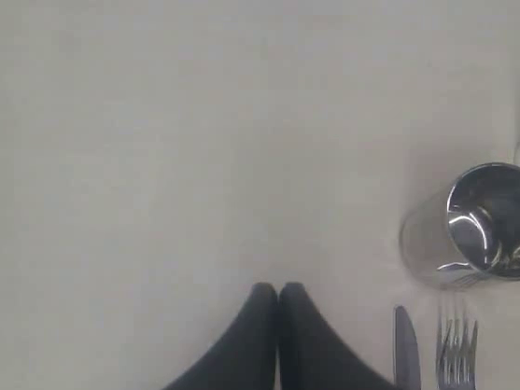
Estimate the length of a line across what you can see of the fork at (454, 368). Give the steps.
Physical size ≈ 2.5 cm
Edge pixels: (437, 369), (474, 368)
Size in pixels = √((474 − 437)² + (369 − 368)²) = 37 px
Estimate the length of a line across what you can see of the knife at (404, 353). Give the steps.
Physical size ≈ 1.6 cm
Edge pixels: (394, 354), (417, 352)
Size in pixels = √((417 − 394)² + (354 − 352)²) = 23 px
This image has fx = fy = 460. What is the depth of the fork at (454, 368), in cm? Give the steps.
Distance = focal length × physical size ÷ size in pixels = 460 × 2.5 ÷ 37 = 31.1 cm
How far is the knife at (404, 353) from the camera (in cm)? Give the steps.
Distance = focal length × physical size ÷ size in pixels = 460 × 1.6 ÷ 23 = 32.0 cm
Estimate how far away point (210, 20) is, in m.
0.375
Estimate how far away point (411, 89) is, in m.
0.372
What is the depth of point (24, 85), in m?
0.344
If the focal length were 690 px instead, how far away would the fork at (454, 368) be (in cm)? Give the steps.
Distance = focal length × physical size ÷ size in pixels = 690 × 2.5 ÷ 37 = 46.6 cm
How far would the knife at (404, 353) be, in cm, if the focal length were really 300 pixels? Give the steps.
Distance = focal length × physical size ÷ size in pixels = 300 × 1.6 ÷ 23 = 20.9 cm
